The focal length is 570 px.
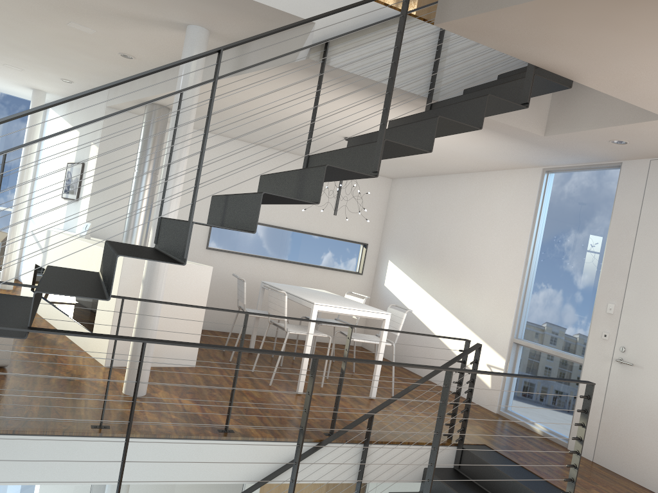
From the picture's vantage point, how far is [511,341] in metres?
5.00

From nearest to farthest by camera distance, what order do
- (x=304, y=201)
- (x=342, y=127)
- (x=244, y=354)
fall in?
(x=304, y=201) < (x=342, y=127) < (x=244, y=354)

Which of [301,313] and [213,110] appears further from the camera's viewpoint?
[301,313]

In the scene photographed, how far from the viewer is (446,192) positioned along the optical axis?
6.20 metres

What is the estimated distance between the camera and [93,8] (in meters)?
3.65

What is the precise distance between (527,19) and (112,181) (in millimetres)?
4814

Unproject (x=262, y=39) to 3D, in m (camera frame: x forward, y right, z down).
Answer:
(3.65, -0.43, -1.42)

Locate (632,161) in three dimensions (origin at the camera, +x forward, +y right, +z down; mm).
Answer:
(4162, 2219, -731)

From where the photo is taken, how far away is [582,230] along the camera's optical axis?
179 inches

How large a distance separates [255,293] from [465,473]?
3.58 metres

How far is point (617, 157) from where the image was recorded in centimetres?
418

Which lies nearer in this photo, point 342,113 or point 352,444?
point 352,444

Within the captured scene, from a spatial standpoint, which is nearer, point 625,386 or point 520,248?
point 625,386

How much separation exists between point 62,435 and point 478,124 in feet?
8.44

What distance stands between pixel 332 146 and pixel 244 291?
176cm

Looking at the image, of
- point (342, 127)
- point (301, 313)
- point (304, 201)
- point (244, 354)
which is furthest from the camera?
point (301, 313)

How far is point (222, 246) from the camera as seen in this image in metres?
6.61

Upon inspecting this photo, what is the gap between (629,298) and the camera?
401 centimetres

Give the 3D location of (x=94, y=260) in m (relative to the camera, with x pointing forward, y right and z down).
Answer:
(4.68, -1.93, 0.00)

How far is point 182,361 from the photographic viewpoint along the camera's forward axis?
15.2 ft

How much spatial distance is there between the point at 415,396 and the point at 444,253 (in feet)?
5.50

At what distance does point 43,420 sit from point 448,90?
3.03m

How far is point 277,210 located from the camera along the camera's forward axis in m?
6.75
